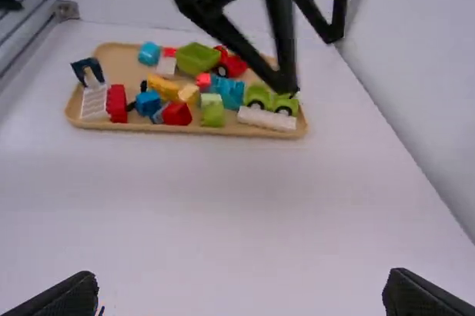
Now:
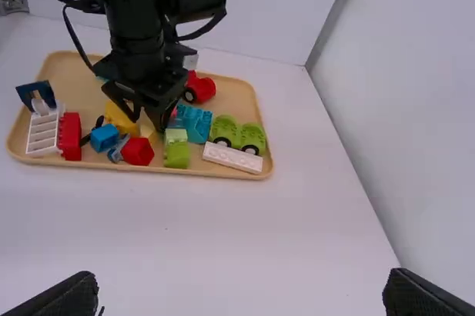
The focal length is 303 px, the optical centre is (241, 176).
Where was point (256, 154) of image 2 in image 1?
[289, 114]
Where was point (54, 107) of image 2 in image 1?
[103, 82]
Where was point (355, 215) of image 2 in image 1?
[396, 169]
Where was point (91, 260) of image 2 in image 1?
[137, 201]
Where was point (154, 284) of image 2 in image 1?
[196, 222]
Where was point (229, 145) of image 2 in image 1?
[262, 108]
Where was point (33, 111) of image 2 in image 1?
[86, 86]
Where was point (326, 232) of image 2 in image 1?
[366, 183]
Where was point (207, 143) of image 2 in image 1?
[241, 107]
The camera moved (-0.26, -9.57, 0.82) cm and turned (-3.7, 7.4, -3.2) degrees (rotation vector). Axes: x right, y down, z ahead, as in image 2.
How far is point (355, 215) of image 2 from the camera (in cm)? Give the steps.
Match in image 1: (396, 169)
Lens distortion: small
Without the rotation = (396, 169) rotated by (3.7, -7.4, 3.2) degrees = (350, 157)
Shift in y = 157 - 215 = -58 px
Pixels from centre = 157 - 176 = -19 px
Depth = (focal length * move down - pixels from centre * move ahead) / shift = (303 * (-9.57) - (-19) * 0.82) / (-58) = (-2899.71 - (-15.58)) / (-58) = -2884.13 / (-58) = 49.7 cm
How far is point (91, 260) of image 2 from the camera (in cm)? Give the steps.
Match in image 1: (137, 201)
Lens distortion: small
Without the rotation = (137, 201) rotated by (3.7, -7.4, 3.2) degrees = (91, 175)
Shift in y = 175 - 260 = -85 px
Pixels from centre = 175 - 176 = -1 px
Depth = (focal length * move down - pixels from centre * move ahead) / shift = (303 * (-9.57) - (-1) * 0.82) / (-85) = (-2899.71 - (-0.82)) / (-85) = -2898.89 / (-85) = 34.1 cm
